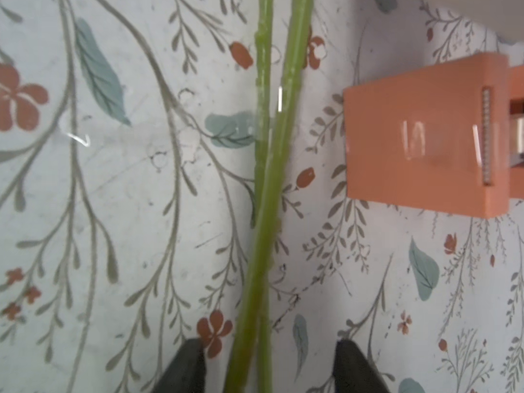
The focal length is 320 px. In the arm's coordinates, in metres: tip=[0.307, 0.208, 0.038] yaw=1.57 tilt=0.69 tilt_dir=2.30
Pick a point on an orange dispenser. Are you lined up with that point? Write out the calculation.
Orange dispenser: pixel (471, 132)
Going straight down, the gripper lands at: (235, 324)
Error right in the picture ≈ 0.047 m
Error up in the picture ≈ 0.063 m
Picture right, in the arm's axes = (cos(yaw), sin(yaw)) = (cos(1.57), sin(1.57)) = (0.001, 1.000)
Picture up, in the arm's axes = (-sin(yaw), cos(yaw)) = (-1.000, 0.001)
Move = error right × picture right + error up × picture up = 0.047 × (0.001, 1.000) + 0.063 × (-1.000, 0.001) = (-0.063, 0.047) m
Goal = tip + move = (0.307, 0.208) + (-0.063, 0.047) = (0.244, 0.255) m
Length of the move = √((-0.063)² + 0.047²) = 0.079 m
Lined up (within 0.02 m)? 0.079 ≥ 0.02, so no
